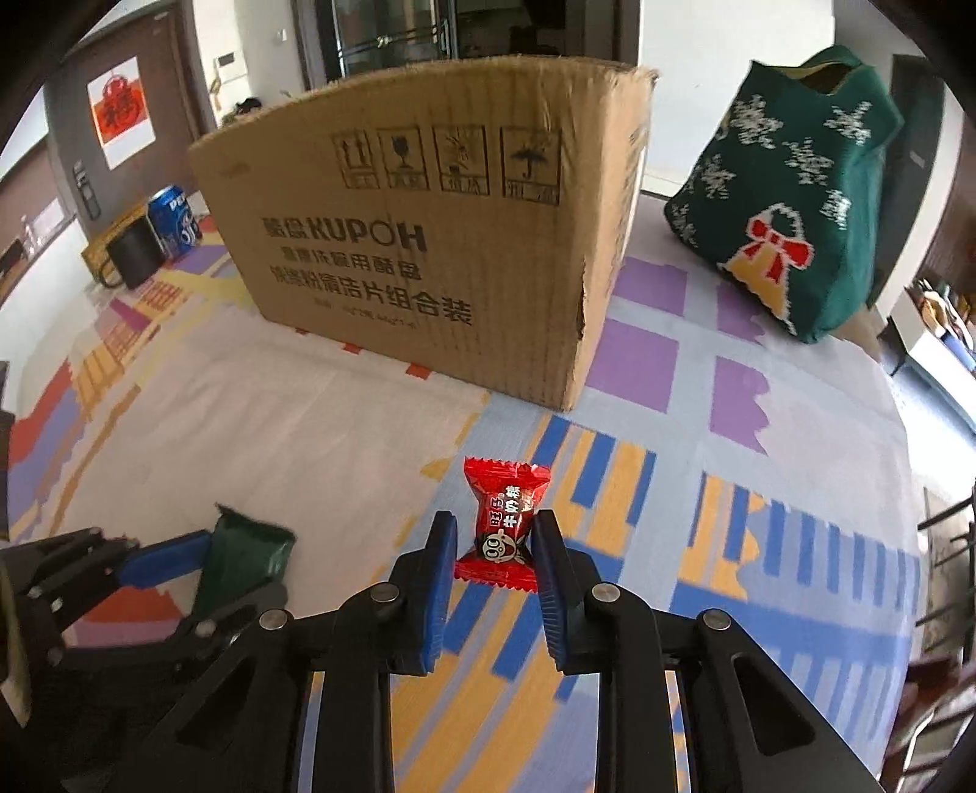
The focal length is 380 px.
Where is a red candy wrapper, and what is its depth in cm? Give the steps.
Location: (510, 491)
Endpoints: (493, 584), (508, 462)
Size in pixels = √((508 − 493)² + (584 − 462)²) = 123 px
Physical size ≈ 4.0 cm
Depth = focal length × physical size / size in pixels = 380 × 4.0 / 123 = 12.4 cm
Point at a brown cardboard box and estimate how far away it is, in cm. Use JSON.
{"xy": [442, 216], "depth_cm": 11.2}
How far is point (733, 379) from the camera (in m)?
0.19
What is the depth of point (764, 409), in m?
0.18
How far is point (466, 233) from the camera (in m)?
0.12
